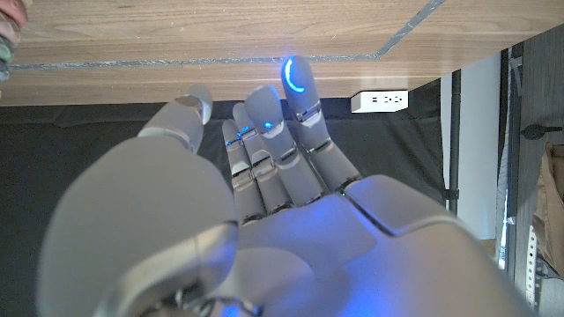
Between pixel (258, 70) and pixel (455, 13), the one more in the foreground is pixel (455, 13).
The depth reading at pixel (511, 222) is 1.438 meters.
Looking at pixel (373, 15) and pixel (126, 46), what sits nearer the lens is pixel (373, 15).
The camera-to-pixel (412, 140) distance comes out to 0.622 meters.
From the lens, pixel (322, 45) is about 0.315 meters away.
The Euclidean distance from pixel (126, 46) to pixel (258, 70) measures 0.215 meters.
